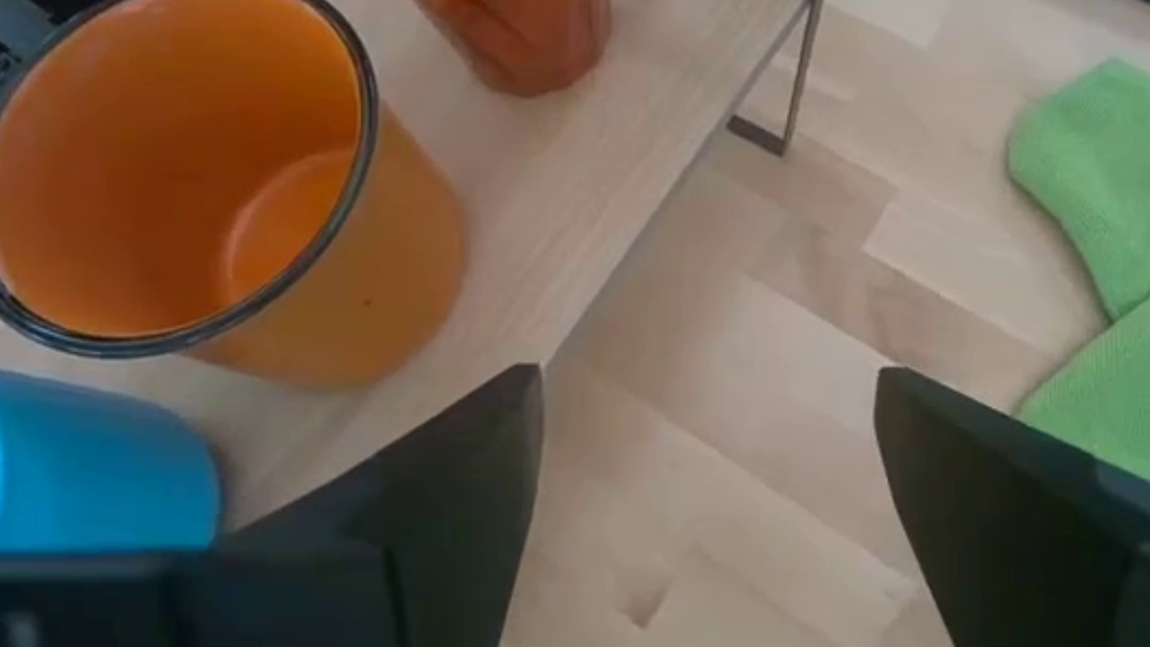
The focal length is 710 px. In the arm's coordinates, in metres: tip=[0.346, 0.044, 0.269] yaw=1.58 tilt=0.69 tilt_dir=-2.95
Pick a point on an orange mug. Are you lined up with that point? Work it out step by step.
Orange mug: at (180, 171)
Spot straight below the gripper: (756, 481)
Offset right in the image ≈ -0.184 m
Offset up in the image ≈ 0.090 m
Image right, in the arm's axes = (cos(yaw), sin(yaw)) = (cos(1.58), sin(1.58)) = (-0.009, 1.000)
Image up, in the arm's axes = (-sin(yaw), cos(yaw)) = (-1.000, -0.009)
Move = offset right * image right + offset up * image up = -0.184 * (-0.009, 1.000) + 0.090 * (-1.000, -0.009) = (-0.088, -0.185) m
Goal = tip + move = (0.346, 0.044) + (-0.088, -0.185) = (0.258, -0.141) m
Distance to move = sqrt((-0.088)^2 + (-0.185)^2) = 0.205 m
Lined up (within 0.02 m)? 0.205 >= 0.02, so no
